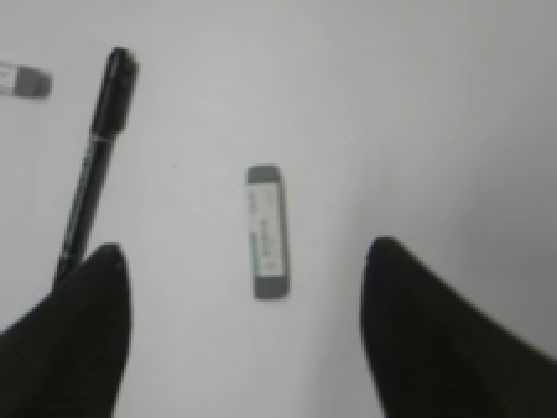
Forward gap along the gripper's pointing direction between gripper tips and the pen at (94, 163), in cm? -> Around 16.8 centimeters
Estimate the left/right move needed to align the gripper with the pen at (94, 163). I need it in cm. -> Left: 7.5 centimeters
